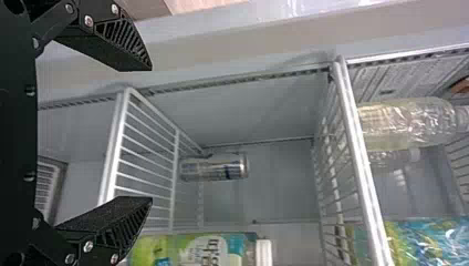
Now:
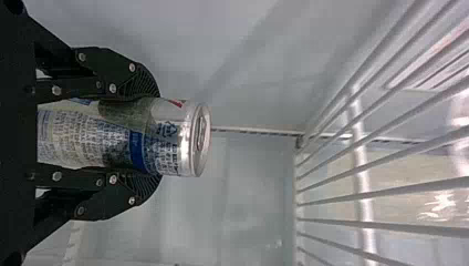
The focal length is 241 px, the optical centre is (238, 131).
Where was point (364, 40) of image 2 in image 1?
[319, 98]
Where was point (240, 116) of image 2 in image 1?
[276, 133]
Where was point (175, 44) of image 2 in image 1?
[246, 111]
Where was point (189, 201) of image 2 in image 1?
[255, 184]
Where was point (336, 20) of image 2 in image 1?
[305, 96]
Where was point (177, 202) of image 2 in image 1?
[248, 186]
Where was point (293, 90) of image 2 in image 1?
[299, 117]
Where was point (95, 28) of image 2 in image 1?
[217, 111]
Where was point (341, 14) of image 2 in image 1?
[306, 94]
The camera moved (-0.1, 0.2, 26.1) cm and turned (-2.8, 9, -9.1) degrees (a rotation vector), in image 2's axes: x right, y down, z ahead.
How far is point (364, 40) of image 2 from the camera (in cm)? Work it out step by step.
Match in image 1: (319, 98)
Lens distortion: small
With the camera's turn undone = (319, 98) rotated by (2.8, -9, 9.1) degrees = (284, 97)
Parallax in x = 284 - 364 = -80 px
Pixels from centre = 284 - 238 = 46 px
Depth = (focal length * move right - pixels from centre * move ahead) / parallax = (241 * (-0.1) - 46 * 26.1) / (-80) = (-24.1 - 1200.6) / (-80) = -1224.7 / (-80) = 15.3 cm
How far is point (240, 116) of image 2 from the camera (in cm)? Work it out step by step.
Match in image 1: (276, 133)
Lens distortion: small
With the camera's turn undone = (276, 133) rotated by (2.8, -9, 9.1) degrees = (238, 124)
Parallax in y = 124 - 116 = 8 px, too small to triangulate
Depth by eye: about 29.3 cm
